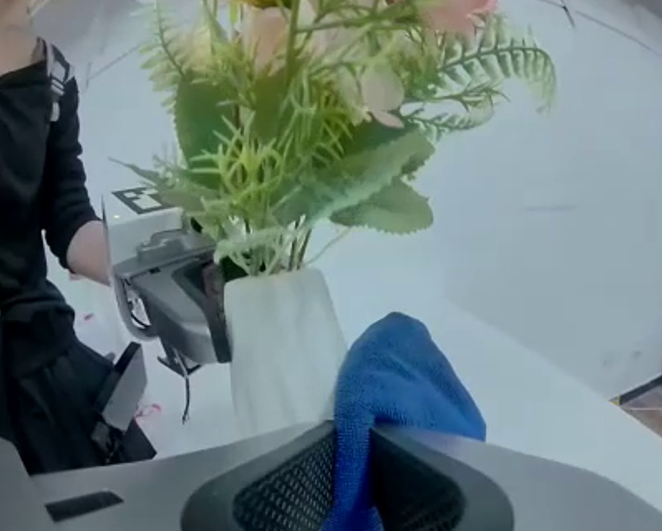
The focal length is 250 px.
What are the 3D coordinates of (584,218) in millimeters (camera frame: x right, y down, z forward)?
(1022, -230, 734)

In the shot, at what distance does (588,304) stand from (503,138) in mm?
786

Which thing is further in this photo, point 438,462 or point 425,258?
point 425,258

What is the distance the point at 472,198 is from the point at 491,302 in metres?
0.396

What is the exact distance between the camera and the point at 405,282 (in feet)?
2.763

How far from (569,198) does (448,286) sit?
2.107 feet

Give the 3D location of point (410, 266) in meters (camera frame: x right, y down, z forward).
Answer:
(0.273, 0.000, 0.838)

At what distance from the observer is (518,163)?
773 millimetres

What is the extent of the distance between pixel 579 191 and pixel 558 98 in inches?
16.15

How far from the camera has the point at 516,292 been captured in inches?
31.51

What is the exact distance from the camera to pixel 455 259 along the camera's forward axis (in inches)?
32.42

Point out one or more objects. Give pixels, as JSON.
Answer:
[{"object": "cloth", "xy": [390, 369]}]

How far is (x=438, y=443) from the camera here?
0.233 feet

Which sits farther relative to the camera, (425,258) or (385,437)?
(425,258)

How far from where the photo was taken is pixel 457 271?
0.821 metres

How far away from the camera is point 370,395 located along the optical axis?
0.095 meters

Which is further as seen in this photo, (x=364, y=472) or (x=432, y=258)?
(x=432, y=258)

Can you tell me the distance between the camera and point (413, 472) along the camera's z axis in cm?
6.4
